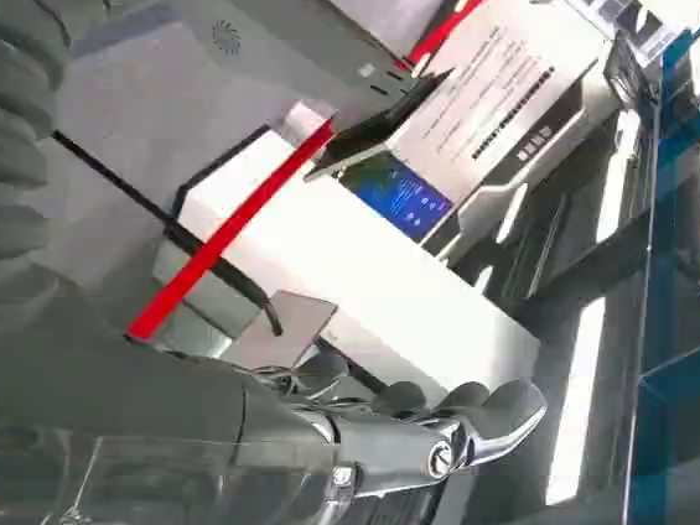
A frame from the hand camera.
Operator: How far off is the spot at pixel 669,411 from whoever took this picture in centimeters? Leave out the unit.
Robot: 221
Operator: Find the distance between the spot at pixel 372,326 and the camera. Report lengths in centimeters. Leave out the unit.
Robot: 344
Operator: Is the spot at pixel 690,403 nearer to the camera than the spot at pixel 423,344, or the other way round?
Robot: spot at pixel 690,403
